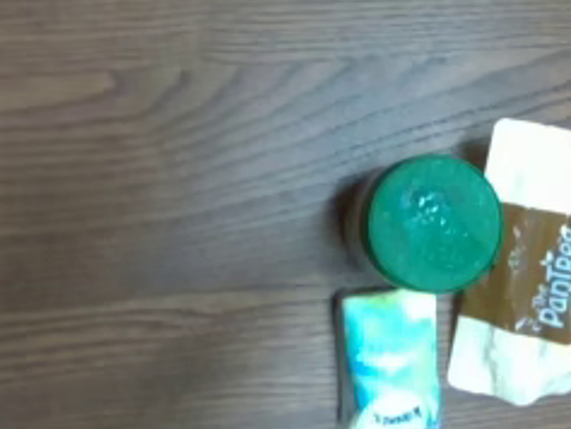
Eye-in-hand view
**Question:** Looking at this photo, what's the depth of the spot at (196, 131), in mm? Tell me briefly.
**Answer:** Looks like 444 millimeters.

**Question:** How far from the camera would you say the spot at (205, 343) is, in mm? Tell me briefly.
**Answer:** The depth is 442 millimeters.

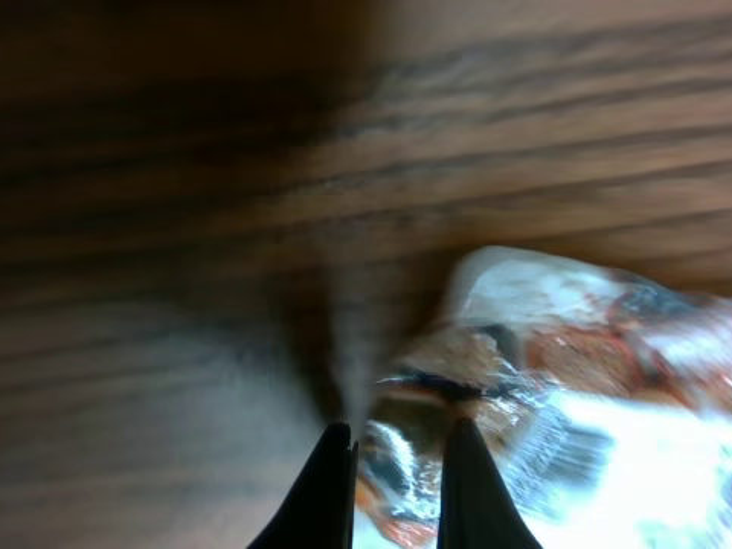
**Question:** Looking at this photo, what's the depth of the spot at (607, 412), in mm? Tell me briefly.
**Answer:** Looks like 89 millimeters.

**Question:** How far from the camera would you say the spot at (554, 237) is, in mm? Tell me briefly.
**Answer:** The depth is 79 millimeters.

